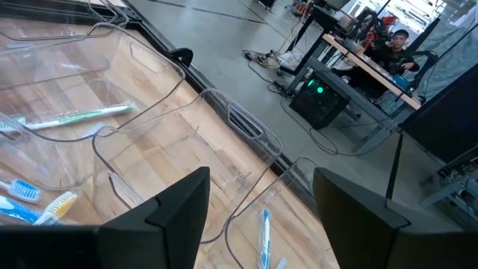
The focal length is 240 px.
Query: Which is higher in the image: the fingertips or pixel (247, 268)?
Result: The fingertips
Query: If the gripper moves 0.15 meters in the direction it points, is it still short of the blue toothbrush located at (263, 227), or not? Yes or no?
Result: Yes
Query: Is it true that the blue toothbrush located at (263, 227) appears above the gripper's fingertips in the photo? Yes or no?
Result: No
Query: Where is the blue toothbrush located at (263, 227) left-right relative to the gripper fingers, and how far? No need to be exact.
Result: 0.03 meters to the right
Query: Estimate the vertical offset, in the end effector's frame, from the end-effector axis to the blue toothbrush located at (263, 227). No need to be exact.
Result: 0.23 meters down
